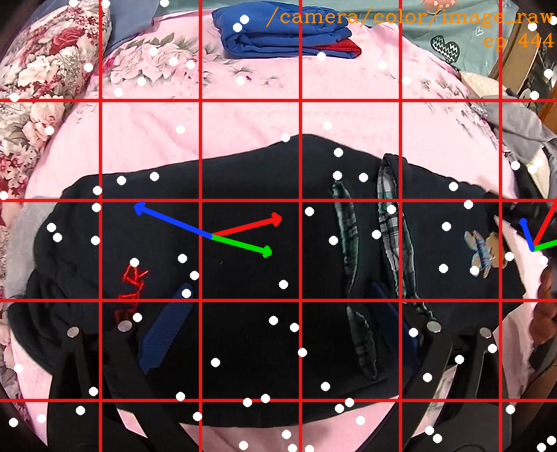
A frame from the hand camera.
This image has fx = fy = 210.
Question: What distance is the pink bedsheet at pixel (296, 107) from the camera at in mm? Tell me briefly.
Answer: Around 194 mm.

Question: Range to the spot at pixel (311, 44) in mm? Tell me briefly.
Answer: 220 mm from the camera.

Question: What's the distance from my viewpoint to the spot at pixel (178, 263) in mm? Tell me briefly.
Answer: Roughly 106 mm from the viewpoint.

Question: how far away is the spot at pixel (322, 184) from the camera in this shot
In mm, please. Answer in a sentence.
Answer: The camera is 126 mm from the spot at pixel (322, 184).

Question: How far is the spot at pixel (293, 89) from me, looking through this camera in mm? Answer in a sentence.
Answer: The depth is 208 mm.

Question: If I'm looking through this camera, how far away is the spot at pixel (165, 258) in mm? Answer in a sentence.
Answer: It's 105 mm away.

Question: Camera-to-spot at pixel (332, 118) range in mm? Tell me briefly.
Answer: Depth: 194 mm.

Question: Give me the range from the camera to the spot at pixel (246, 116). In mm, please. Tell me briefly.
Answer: Roughly 180 mm.

